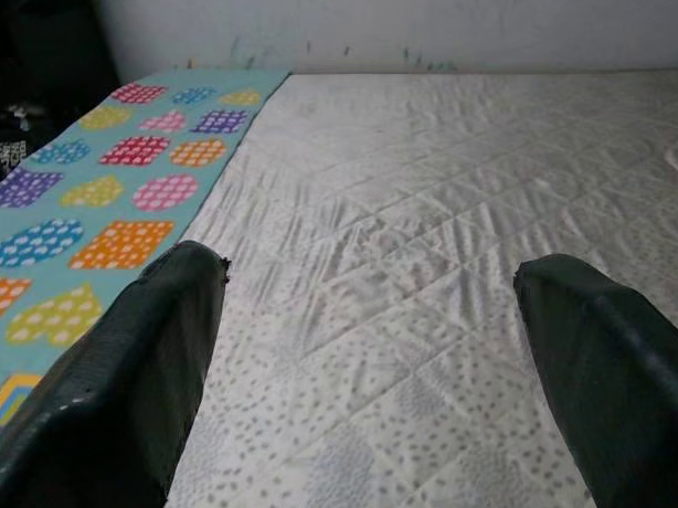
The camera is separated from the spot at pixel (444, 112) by 111 centimeters.
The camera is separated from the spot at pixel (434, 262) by 67 centimeters.
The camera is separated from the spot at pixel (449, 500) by 41 centimeters.
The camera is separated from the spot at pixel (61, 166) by 97 centimeters.
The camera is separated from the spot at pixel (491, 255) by 67 centimeters.
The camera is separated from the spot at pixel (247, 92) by 126 centimeters.
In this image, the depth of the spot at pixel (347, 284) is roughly 64 centimeters.
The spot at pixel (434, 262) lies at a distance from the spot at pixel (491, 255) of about 9 centimeters.
